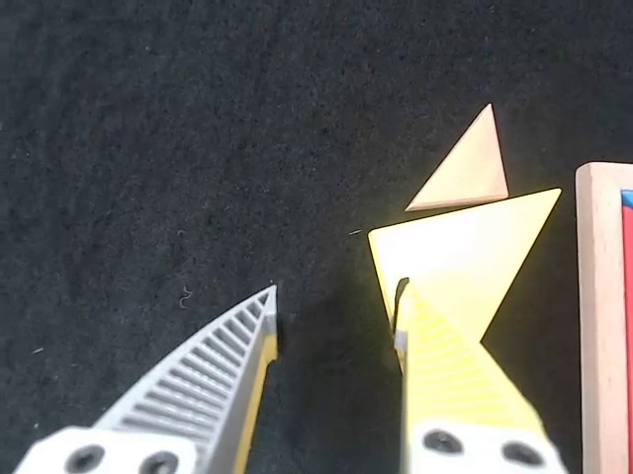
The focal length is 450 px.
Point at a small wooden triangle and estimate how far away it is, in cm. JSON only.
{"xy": [467, 173], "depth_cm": 16.0}
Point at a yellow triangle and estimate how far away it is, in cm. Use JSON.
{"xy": [465, 252], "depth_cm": 14.8}
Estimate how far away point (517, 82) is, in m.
0.166
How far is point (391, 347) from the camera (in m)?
0.149
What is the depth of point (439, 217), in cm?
15.2
